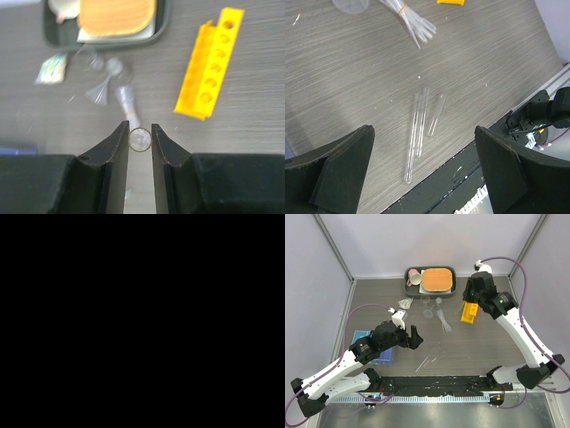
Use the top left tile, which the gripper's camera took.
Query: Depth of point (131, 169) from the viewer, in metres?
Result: Approx. 0.449 metres.
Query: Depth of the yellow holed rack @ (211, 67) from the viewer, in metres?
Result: Approx. 0.355 metres.
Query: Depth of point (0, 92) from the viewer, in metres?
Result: Approx. 0.557 metres.
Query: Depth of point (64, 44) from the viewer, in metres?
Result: Approx. 0.520 metres.
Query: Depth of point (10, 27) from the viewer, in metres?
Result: Approx. 0.580 metres.
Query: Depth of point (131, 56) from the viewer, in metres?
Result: Approx. 0.485 metres.
